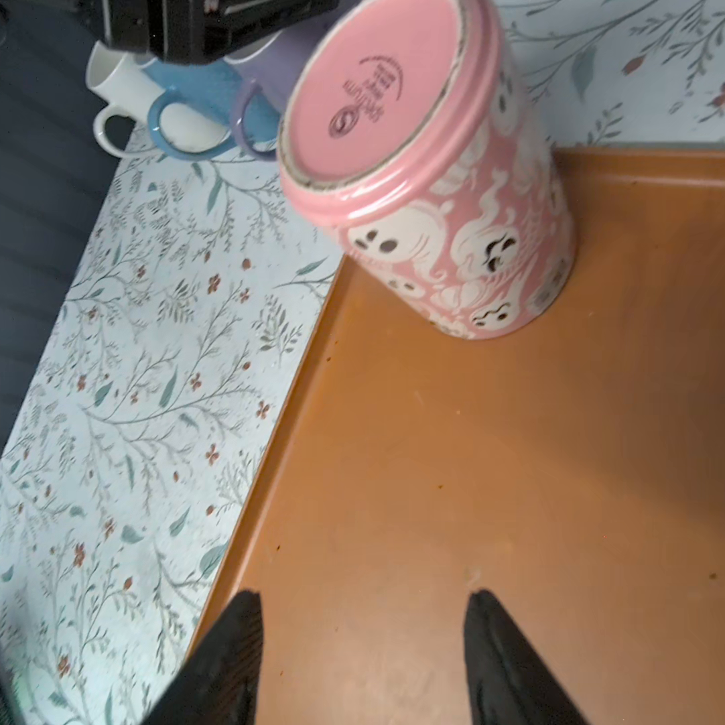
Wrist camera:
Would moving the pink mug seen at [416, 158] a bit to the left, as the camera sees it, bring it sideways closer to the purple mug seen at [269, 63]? yes
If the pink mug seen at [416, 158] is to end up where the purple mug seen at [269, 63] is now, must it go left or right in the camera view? left
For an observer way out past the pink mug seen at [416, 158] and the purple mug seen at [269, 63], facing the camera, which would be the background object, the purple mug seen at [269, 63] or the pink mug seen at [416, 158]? the pink mug
